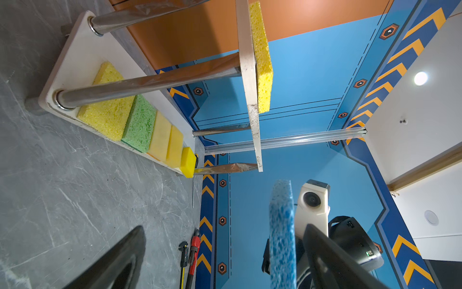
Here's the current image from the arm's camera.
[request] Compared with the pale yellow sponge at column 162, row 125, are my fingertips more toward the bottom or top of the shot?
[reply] bottom
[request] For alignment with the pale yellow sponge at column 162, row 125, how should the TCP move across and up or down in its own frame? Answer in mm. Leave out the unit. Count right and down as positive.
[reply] [-169, 78]
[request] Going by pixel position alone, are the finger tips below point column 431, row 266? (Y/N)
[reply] N
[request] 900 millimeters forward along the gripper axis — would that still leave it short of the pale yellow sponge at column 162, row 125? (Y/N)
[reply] N
